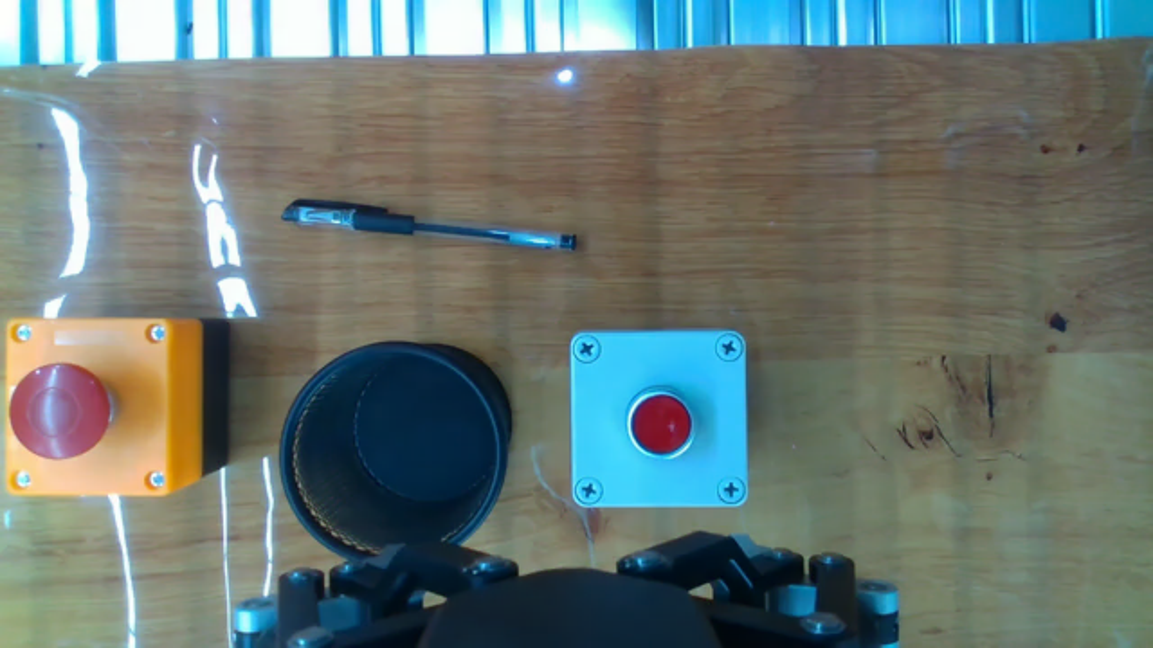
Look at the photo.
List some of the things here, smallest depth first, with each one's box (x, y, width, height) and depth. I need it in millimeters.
white box red button: [569, 329, 179, 179], 329 mm
orange emergency stop box: [5, 319, 224, 178], 334 mm
black pen: [281, 200, 295, 50], 408 mm

